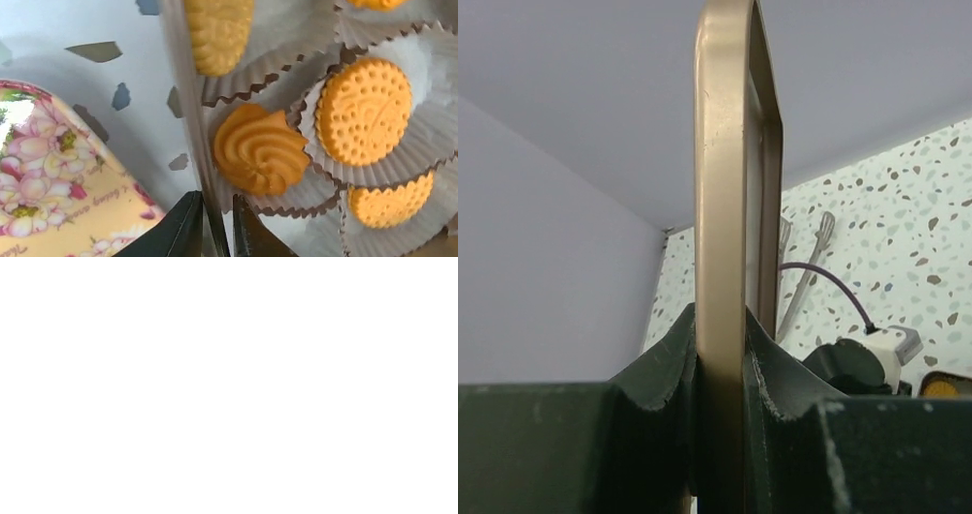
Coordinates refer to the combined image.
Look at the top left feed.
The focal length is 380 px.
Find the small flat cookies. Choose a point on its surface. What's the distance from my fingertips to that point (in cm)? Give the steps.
Where the fingertips would meet: pixel (216, 200), depth ≈ 14.8 cm
Small flat cookies: pixel (366, 109), depth ≈ 15.8 cm
Forward = object depth - fingertip depth = 15.8 - 14.8 = 1.0 cm
Right of the fingertips ≈ 6.2 cm
Down from the fingertips ≈ -3.6 cm
Total distance = √(forward² + right² + down²) = √(1.0² + 6.2² + (-3.6)²) = 7.2 cm
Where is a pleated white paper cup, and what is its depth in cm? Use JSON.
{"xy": [450, 67], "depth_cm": 17.0}
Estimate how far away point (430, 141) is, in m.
0.18
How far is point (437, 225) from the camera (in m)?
0.21
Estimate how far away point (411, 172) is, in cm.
18.6
